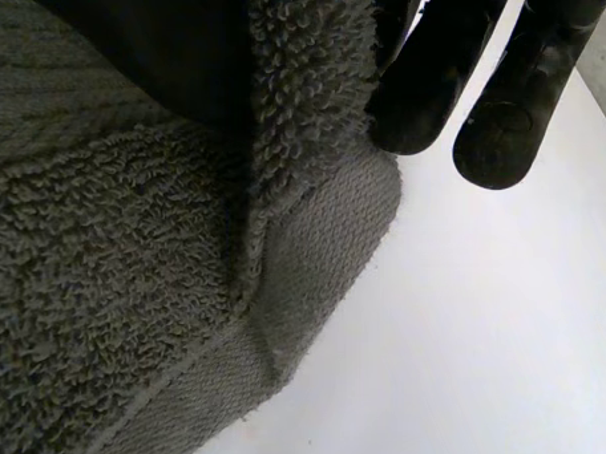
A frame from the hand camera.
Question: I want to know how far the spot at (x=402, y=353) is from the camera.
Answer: 0.164 m from the camera.

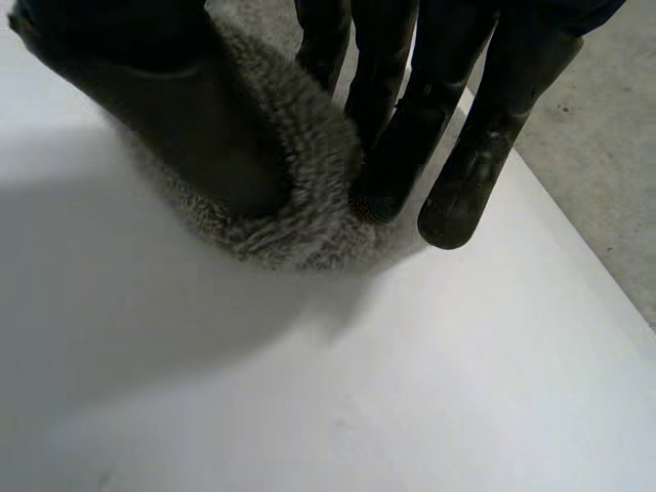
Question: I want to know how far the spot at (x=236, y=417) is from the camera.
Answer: 0.099 m from the camera.

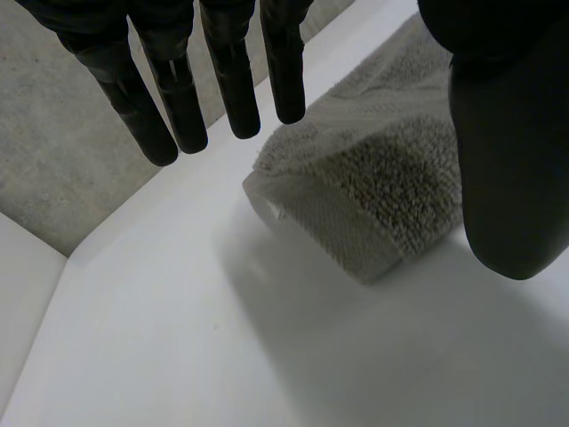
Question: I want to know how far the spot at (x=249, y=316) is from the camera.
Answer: 0.188 m from the camera.

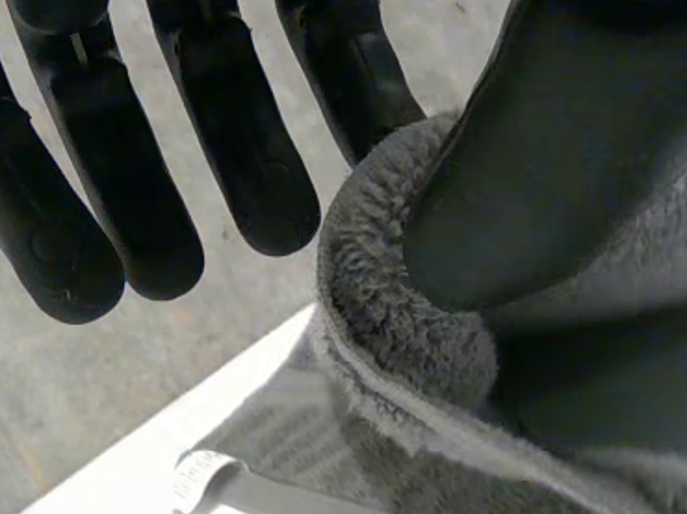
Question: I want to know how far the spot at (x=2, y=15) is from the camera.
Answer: 0.616 m from the camera.

